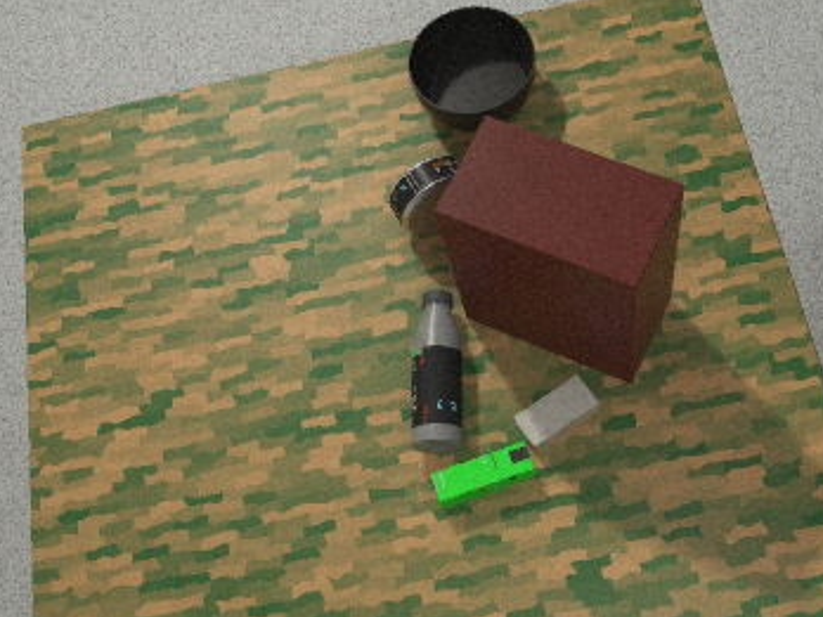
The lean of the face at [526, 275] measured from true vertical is 0 deg.
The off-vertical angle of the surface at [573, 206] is 90 deg.
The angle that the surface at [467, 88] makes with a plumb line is 90 deg.
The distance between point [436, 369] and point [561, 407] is 0.122 m.
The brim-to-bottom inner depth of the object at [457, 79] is 0.053 m.
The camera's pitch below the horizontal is 64 deg.
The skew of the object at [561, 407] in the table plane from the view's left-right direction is 33 deg.
